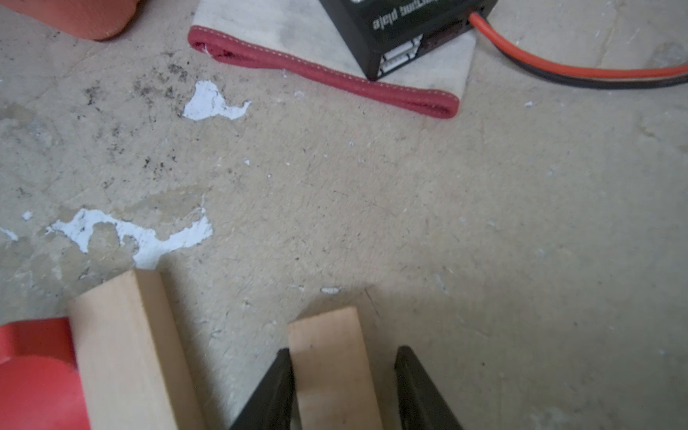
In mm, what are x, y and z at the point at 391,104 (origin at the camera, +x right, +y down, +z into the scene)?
(23, -49, 125)

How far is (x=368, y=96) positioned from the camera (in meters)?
0.126

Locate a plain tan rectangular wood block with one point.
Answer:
[334, 386]

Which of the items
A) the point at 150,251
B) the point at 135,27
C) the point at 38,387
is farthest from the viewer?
the point at 135,27

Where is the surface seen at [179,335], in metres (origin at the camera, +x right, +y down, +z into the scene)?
(-0.064, 0.044, 0.103)

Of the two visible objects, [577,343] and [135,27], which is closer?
[577,343]

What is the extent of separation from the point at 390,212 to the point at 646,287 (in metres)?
0.105

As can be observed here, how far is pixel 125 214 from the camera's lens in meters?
0.115

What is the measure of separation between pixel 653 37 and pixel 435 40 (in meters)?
0.120

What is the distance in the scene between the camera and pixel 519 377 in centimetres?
9.8

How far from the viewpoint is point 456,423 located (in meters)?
0.061

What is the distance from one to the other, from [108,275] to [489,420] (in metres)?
0.157

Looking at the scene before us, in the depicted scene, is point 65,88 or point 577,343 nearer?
point 577,343

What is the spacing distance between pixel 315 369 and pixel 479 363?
6.2 centimetres

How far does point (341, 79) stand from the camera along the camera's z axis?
122 mm

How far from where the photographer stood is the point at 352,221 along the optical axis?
0.113 m

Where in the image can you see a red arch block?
(22, 378)

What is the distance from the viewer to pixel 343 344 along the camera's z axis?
88 mm

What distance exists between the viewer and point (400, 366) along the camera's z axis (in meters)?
0.085
